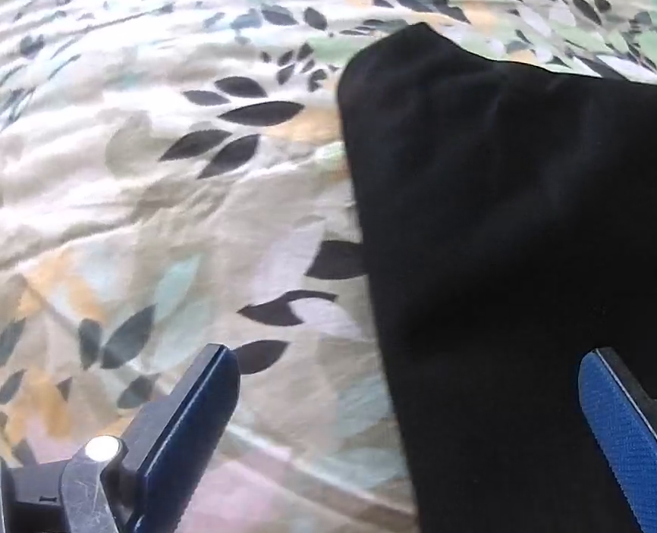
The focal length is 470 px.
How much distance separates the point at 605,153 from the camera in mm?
167

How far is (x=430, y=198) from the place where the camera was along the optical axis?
17.5 centimetres

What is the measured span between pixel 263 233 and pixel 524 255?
0.385 ft

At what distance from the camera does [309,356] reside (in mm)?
188

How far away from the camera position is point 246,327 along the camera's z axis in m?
0.20

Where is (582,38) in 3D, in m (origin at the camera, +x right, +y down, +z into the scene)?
(0.195, -0.179, 0.296)

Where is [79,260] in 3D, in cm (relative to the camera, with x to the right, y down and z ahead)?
(-12.7, 0.0, 21.3)

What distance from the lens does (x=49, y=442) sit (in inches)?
6.71

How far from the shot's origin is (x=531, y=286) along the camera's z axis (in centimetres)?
15.9

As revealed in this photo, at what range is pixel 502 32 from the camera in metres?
0.30

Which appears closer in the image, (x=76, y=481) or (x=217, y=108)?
(x=76, y=481)

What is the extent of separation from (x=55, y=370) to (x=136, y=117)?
0.513 ft

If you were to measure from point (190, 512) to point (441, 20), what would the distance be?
338mm

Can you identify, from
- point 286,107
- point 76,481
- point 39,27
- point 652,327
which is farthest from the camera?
point 39,27

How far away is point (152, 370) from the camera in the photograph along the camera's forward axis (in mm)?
186

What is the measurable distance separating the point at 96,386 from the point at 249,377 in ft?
0.23

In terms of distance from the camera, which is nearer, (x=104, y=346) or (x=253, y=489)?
(x=253, y=489)

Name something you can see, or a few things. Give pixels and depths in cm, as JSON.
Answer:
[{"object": "black pants", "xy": [602, 268], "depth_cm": 15.7}, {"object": "leaf-print bedspread", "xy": [109, 147], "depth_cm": 25.1}]
